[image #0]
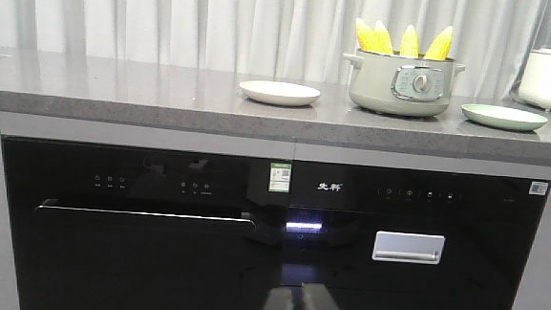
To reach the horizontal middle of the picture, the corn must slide left.
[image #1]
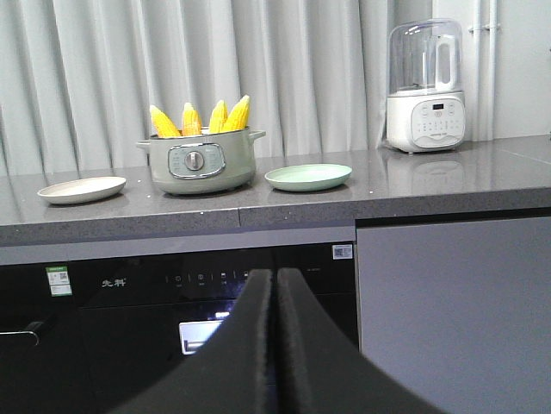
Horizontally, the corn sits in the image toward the left.
